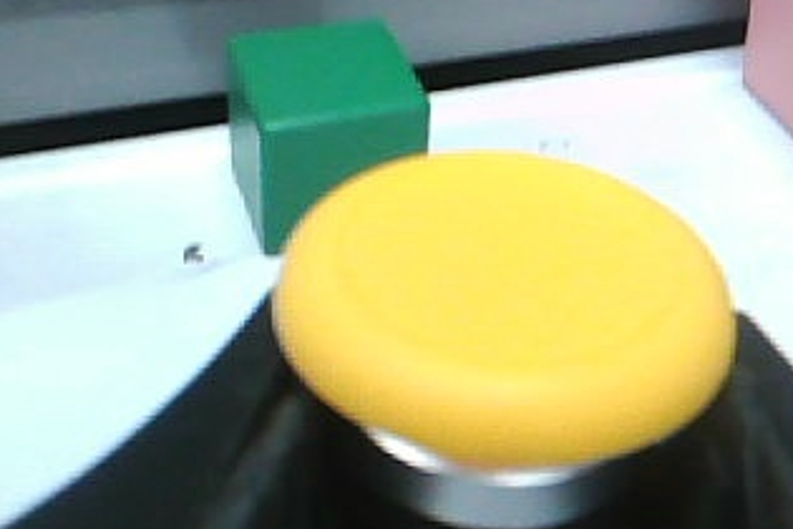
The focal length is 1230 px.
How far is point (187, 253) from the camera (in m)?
0.356
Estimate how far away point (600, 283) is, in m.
0.104
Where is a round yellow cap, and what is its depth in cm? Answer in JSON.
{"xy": [499, 308], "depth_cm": 10.0}
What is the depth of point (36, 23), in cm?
36.5
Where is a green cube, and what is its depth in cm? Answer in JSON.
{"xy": [326, 99], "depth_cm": 34.2}
